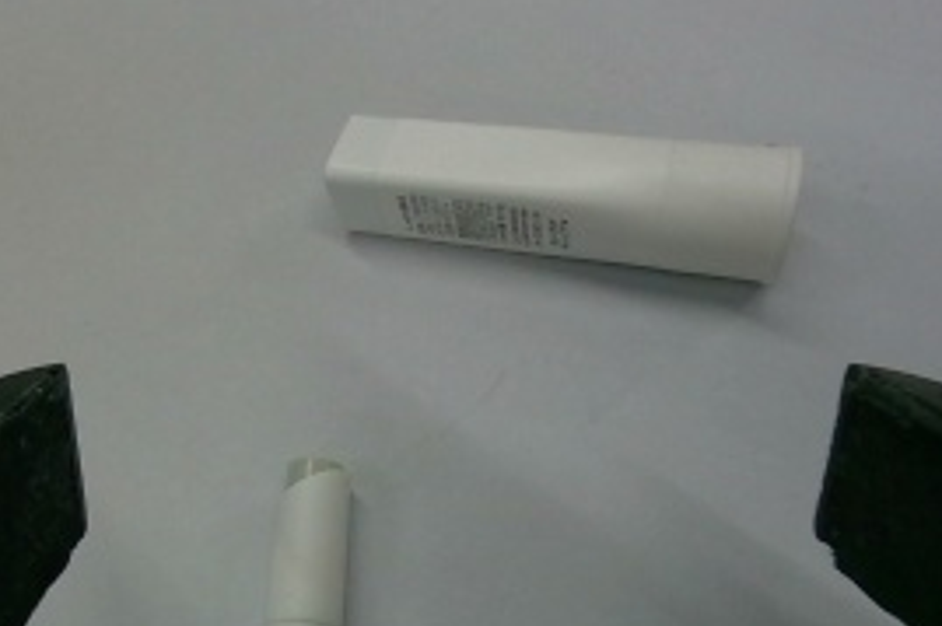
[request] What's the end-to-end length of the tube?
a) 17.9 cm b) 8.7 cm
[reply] b
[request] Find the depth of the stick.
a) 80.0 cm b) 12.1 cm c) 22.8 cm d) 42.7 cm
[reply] b
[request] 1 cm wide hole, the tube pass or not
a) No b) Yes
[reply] a
